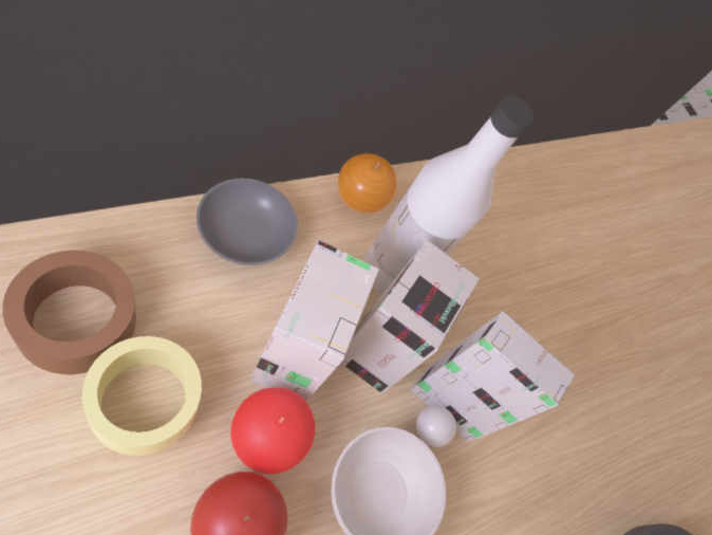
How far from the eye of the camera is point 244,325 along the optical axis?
2.110 ft

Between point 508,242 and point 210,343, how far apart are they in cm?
42.0

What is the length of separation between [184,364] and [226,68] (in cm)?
60.0

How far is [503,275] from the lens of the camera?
0.78 metres

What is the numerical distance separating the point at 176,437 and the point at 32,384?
0.472ft

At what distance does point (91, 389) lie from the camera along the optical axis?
52.7cm

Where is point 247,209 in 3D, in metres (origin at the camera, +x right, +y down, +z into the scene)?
(-0.128, -0.069, 0.702)

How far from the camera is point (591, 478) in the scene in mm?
682

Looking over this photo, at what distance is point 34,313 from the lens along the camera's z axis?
0.58 meters

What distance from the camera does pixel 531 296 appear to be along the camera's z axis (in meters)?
0.77

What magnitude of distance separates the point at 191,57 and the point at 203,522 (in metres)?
0.71

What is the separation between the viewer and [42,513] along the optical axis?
1.703ft

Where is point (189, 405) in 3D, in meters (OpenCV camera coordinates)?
(-0.151, 0.125, 0.545)

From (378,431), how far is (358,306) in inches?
6.18

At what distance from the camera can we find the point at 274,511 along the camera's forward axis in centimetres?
50.5

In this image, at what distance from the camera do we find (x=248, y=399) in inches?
21.96

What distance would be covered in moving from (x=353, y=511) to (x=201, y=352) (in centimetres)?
22.2

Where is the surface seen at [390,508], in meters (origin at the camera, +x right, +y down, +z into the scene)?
(0.035, 0.244, 0.599)
